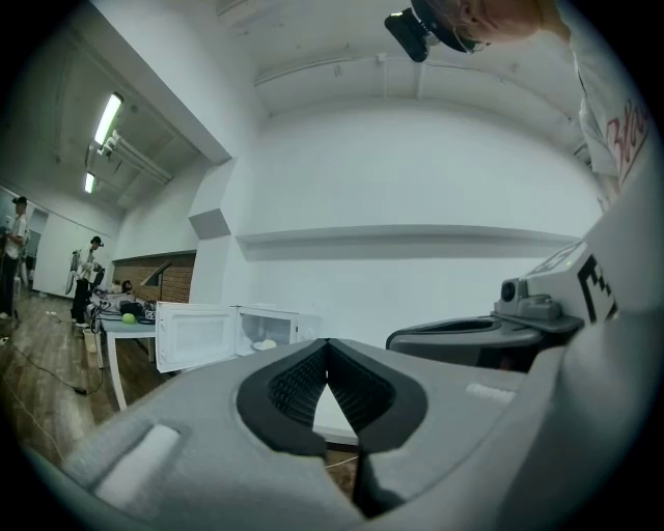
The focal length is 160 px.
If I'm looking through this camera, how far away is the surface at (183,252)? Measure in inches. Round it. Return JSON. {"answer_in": 52}
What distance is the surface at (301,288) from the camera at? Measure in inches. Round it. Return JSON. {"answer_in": 40}
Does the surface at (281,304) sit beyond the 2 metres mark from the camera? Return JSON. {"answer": false}
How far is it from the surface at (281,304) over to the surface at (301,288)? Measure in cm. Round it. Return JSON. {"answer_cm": 18}
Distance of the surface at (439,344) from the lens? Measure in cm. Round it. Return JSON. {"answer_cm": 8}
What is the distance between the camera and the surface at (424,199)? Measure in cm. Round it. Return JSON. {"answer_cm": 82}
